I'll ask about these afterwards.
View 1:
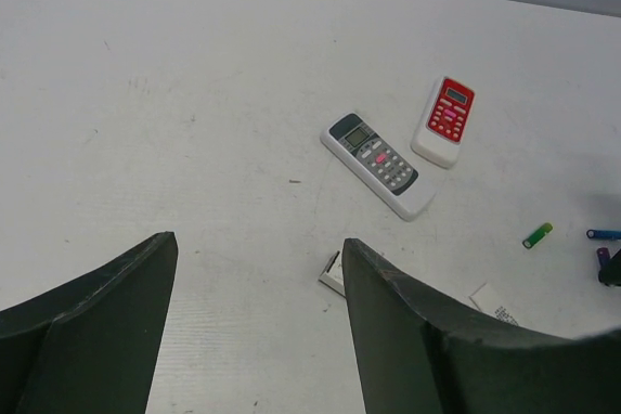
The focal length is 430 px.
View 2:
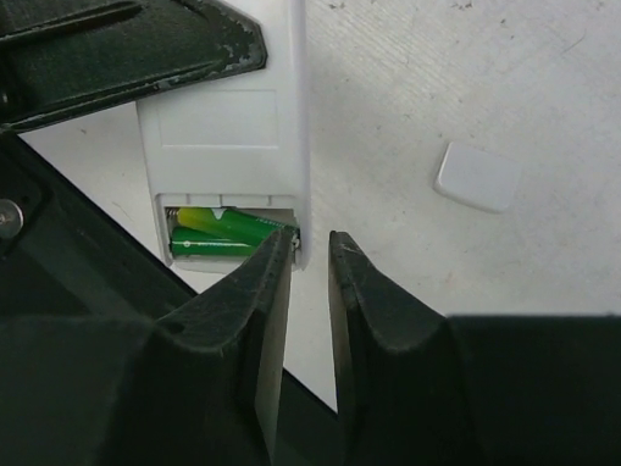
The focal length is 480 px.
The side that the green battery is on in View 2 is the left.
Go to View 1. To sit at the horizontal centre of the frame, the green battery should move left.
